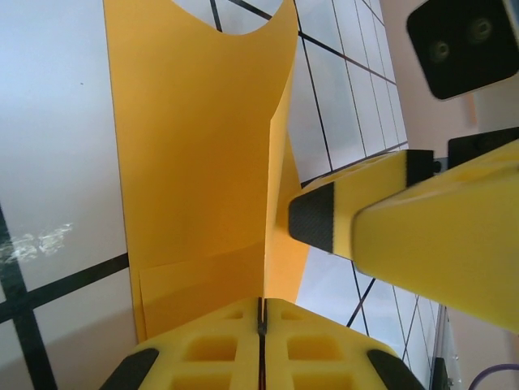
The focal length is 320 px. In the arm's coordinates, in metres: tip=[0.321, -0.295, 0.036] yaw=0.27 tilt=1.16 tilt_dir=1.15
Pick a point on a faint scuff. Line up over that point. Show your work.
Faint scuff: pixel (36, 242)
Where the gripper would land: (262, 313)
Offset right in the image ≈ -0.052 m
Offset up in the image ≈ 0.015 m
Image right, in the arm's axes = (cos(yaw), sin(yaw)) = (cos(0.27), sin(0.27)) = (0.964, 0.267)
Image up, in the arm's axes = (-sin(yaw), cos(yaw)) = (-0.267, 0.964)
Move = offset right × image right + offset up × image up = -0.052 × (0.964, 0.267) + 0.015 × (-0.267, 0.964) = (-0.054, 0.001) m
Target = tip + move = (0.321, -0.295) + (-0.054, 0.001) = (0.267, -0.294) m
Distance to move = √((-0.054)² + 0.001²) = 0.054 m
Lined up before the move (within 0.02 m)? 0.054 ≥ 0.02, so no
